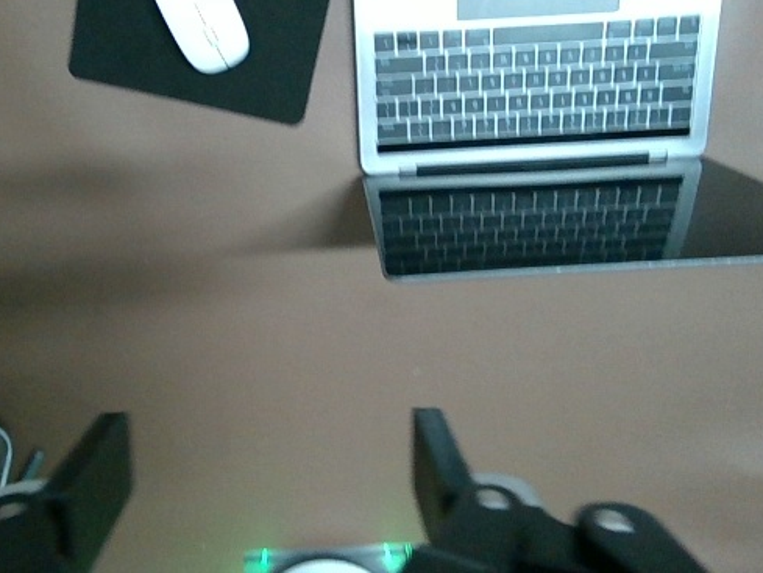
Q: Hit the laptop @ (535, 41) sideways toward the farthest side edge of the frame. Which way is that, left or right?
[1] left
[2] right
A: [1] left
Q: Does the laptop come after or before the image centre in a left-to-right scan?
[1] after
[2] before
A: [1] after
